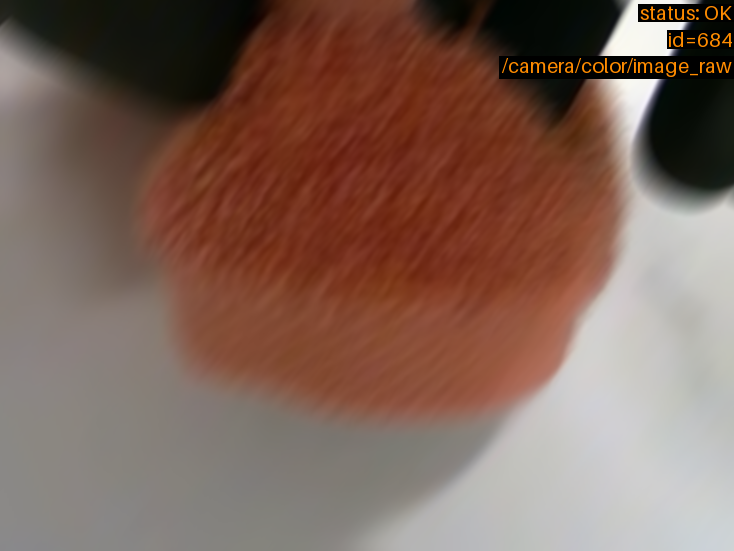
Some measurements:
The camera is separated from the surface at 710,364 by 7.9 inches.
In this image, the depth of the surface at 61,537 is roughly 4.6 inches.
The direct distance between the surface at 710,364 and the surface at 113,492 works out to 5.0 inches.
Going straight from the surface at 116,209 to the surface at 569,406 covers 3.3 inches.
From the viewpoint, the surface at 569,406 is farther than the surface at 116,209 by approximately 1.3 inches.
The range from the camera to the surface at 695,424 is 7.4 inches.
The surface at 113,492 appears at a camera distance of 4.8 inches.
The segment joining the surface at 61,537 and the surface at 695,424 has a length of 4.7 inches.
